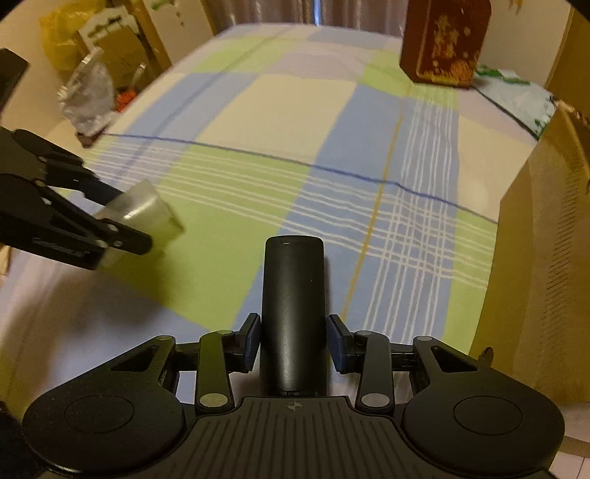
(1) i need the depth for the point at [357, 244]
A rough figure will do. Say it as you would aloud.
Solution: Two hundred three millimetres.
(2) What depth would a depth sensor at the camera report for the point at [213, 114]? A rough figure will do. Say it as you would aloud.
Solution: Three hundred one millimetres.
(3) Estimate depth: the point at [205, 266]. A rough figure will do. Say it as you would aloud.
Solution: Two hundred four millimetres.
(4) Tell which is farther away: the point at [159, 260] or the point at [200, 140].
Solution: The point at [200, 140].
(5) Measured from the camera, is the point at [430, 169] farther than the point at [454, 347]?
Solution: Yes.
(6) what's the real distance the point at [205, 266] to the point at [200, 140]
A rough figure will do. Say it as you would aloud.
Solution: One hundred sixty-one millimetres.
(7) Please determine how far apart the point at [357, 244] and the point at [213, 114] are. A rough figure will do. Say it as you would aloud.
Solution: Two hundred forty-three millimetres.
